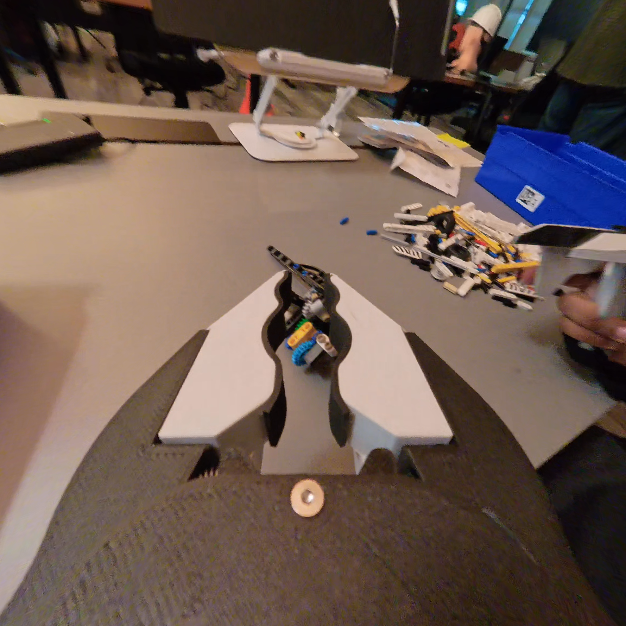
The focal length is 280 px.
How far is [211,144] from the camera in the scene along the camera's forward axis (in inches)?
19.25

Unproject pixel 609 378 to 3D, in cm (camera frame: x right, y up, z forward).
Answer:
(28.1, -6.1, 27.0)

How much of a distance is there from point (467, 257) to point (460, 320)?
0.373 ft

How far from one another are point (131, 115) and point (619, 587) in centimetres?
79.5

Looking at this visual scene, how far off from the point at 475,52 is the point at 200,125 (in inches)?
111.55

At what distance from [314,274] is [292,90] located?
4.467m

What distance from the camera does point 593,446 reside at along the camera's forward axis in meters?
0.284

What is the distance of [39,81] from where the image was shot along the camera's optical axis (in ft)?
7.559

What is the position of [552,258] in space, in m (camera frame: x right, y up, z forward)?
(0.193, 0.044, 0.227)

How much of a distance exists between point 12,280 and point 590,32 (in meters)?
1.669

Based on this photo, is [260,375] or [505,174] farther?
[505,174]

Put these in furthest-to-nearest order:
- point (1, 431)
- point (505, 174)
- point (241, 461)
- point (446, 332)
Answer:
point (505, 174), point (446, 332), point (1, 431), point (241, 461)

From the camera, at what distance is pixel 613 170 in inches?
21.22

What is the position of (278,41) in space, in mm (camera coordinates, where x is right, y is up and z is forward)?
(-45, 362, 366)

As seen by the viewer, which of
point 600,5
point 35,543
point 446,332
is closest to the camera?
point 35,543

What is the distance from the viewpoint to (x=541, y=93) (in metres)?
1.798

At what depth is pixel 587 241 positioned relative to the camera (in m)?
0.175

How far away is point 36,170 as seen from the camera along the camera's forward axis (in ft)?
1.103

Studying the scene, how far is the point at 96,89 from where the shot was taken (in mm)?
2392

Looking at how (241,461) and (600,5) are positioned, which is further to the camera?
(600,5)

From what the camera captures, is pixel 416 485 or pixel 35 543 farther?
pixel 35 543

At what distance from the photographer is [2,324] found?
20.8 cm

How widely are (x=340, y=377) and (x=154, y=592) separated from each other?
0.053 m
